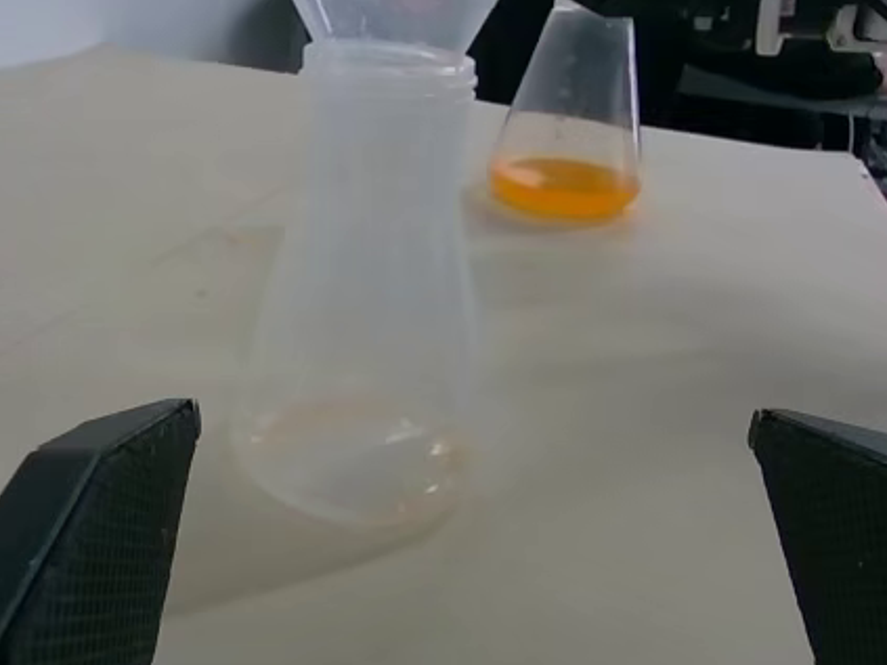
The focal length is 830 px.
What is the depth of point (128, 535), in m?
0.08
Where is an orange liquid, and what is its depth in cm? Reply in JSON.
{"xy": [567, 189], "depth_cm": 48.1}
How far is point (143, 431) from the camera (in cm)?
8.4
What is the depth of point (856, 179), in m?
0.68
